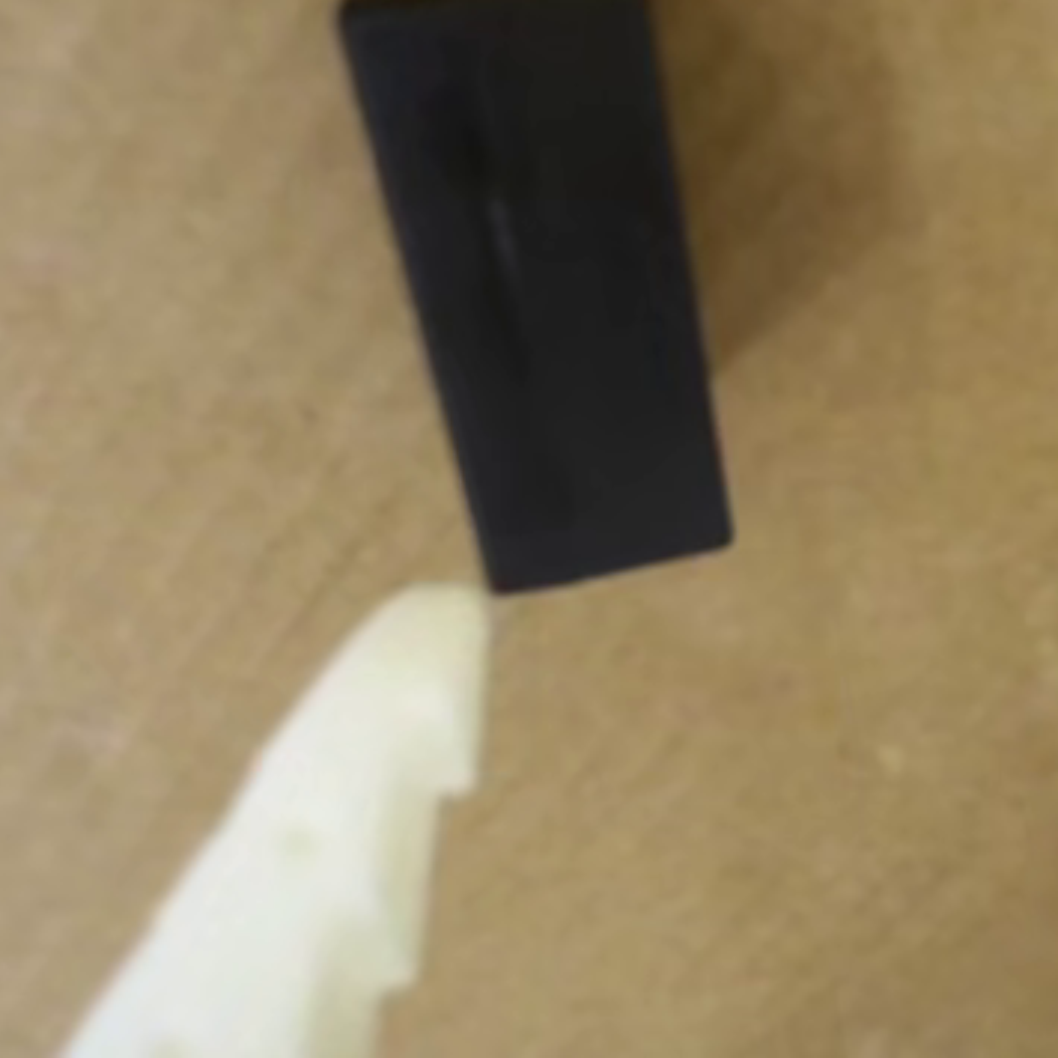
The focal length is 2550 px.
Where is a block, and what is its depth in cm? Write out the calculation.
Location: (537, 239)
Opposite edges: (403, 267), (683, 220)
Apparent size = sqrt((683 - 403)^2 + (267 - 220)^2) = 284 px
Real size ≈ 1.6 cm
Depth = focal length * real size / apparent size = 2550 * 1.6 / 284 = 14.4 cm
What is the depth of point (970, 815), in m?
0.207
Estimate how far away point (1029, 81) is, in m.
0.174
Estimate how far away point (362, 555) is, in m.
0.183
